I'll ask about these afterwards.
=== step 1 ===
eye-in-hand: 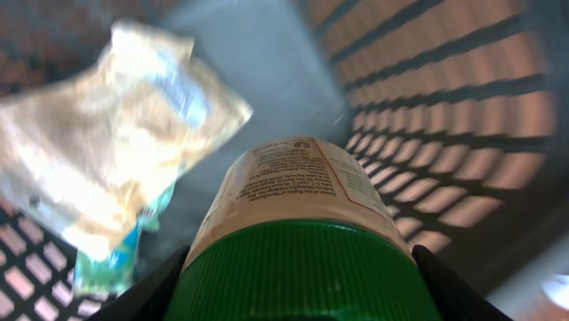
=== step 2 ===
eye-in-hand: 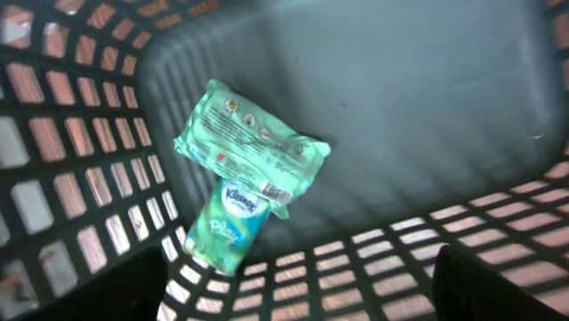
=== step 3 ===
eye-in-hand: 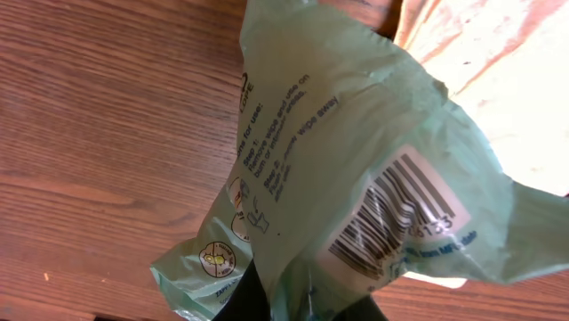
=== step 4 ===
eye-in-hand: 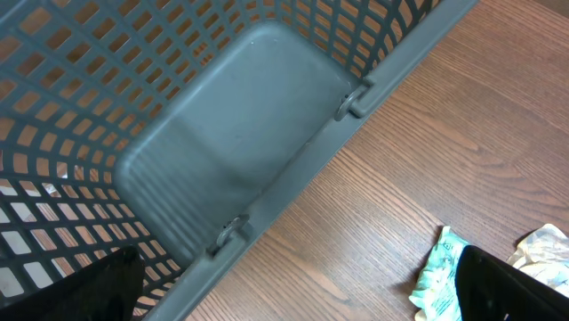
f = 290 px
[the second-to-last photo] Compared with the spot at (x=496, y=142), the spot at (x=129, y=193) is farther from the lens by 52 millimeters.
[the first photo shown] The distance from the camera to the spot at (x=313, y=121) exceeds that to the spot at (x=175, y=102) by 74 millimeters.
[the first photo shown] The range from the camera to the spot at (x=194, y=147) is 302 millimeters.
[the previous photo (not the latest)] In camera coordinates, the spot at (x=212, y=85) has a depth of 155 millimeters.
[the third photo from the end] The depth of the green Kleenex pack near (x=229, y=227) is 256 millimeters.
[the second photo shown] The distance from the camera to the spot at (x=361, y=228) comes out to 278 millimeters.
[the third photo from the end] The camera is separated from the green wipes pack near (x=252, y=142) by 257 millimeters.
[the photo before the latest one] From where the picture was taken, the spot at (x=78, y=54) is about 151 millimeters away.
